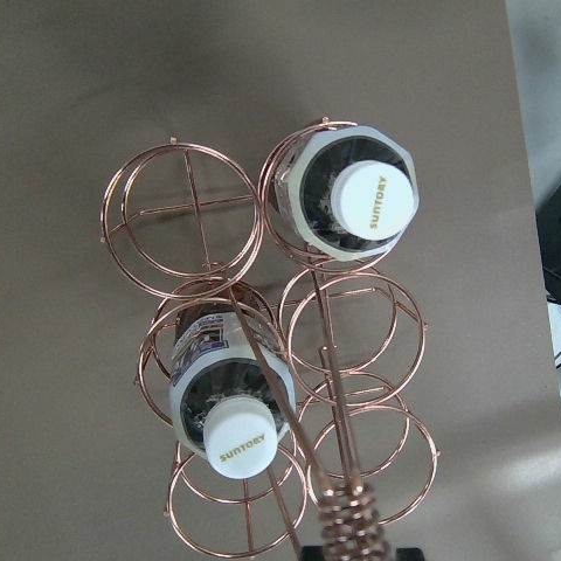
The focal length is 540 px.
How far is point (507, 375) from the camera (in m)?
0.51
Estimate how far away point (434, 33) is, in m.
0.41
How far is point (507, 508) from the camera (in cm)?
56.3
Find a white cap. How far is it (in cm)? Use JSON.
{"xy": [373, 201], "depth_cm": 23.6}
